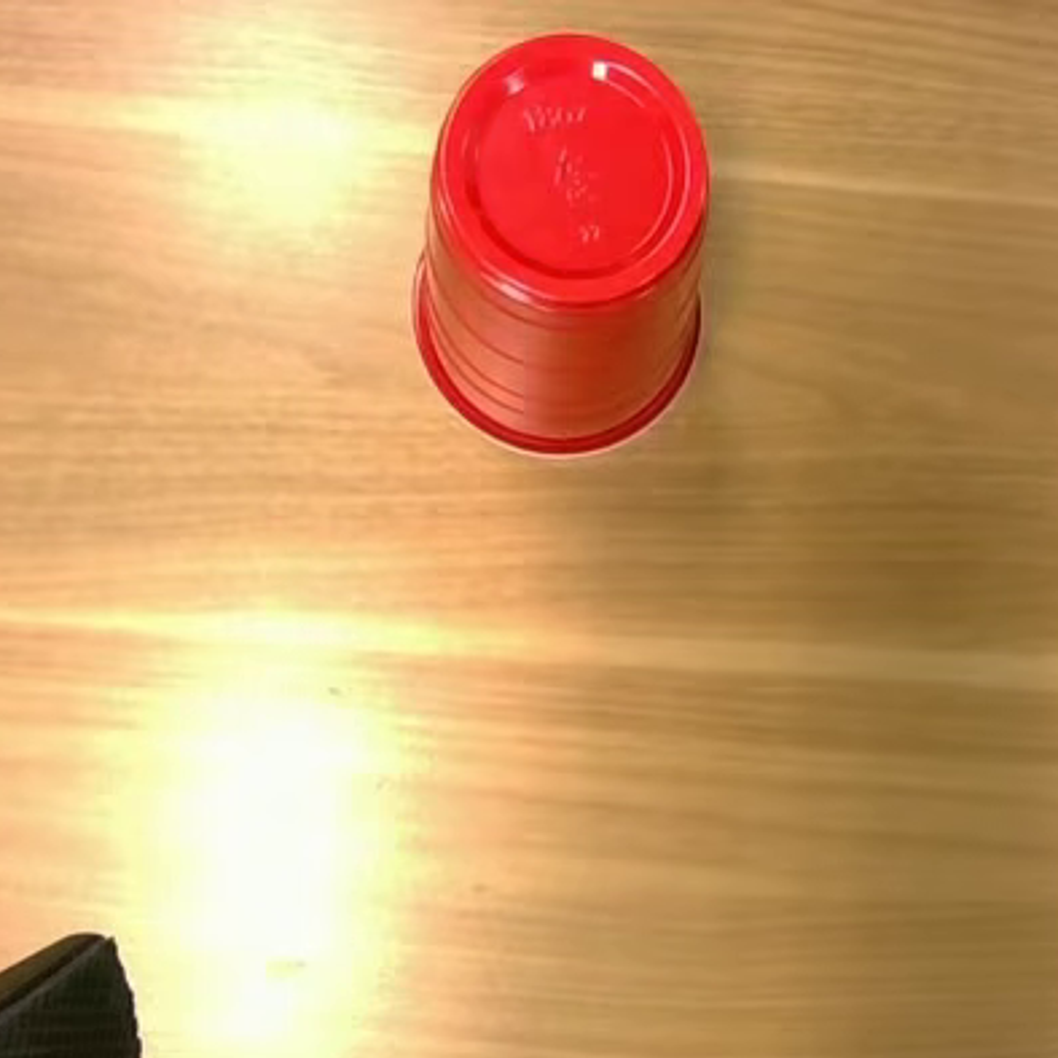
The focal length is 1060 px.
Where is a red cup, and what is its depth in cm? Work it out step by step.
Location: (570, 175)
Edges: (429, 236), (699, 252)
Size in the image = sqrt((699 - 429)**2 + (252 - 236)**2) = 270 px
Physical size ~ 6.4 cm
Distance = focal length * physical size / size in the image = 1060 * 6.4 / 270 = 25.1 cm
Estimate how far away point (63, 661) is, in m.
0.34
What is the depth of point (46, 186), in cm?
33.1
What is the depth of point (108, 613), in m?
0.34
